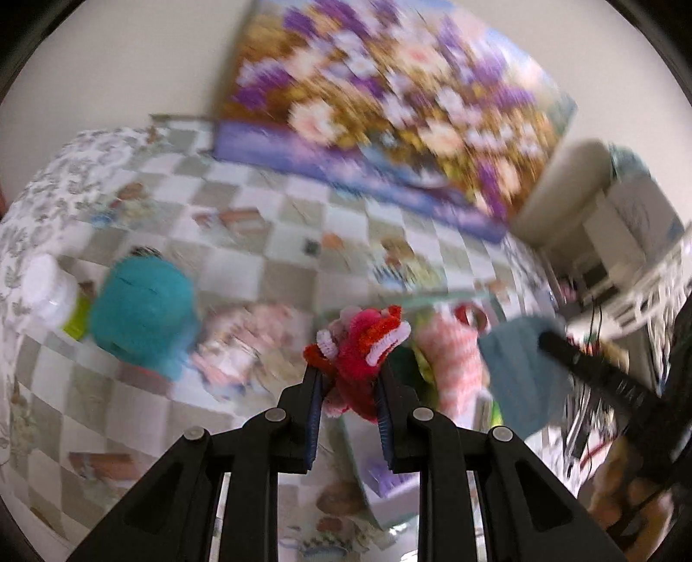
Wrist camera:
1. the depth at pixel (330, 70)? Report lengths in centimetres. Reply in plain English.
Measured from the camera, pixel (330, 70) is 27.9 centimetres away.
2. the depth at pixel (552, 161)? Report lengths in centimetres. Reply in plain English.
Measured from the camera, pixel (552, 161) is 40.7 centimetres away.
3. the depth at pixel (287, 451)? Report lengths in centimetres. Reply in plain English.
Measured from the camera, pixel (287, 451) is 6.4 centimetres away.
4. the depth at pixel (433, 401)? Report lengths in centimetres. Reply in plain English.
Measured from the camera, pixel (433, 401) is 23.8 centimetres away.
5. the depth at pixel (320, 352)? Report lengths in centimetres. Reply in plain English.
Measured from the camera, pixel (320, 352) is 10.6 centimetres away.
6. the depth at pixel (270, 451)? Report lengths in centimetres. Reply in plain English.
Measured from the camera, pixel (270, 451) is 6.0 centimetres away.
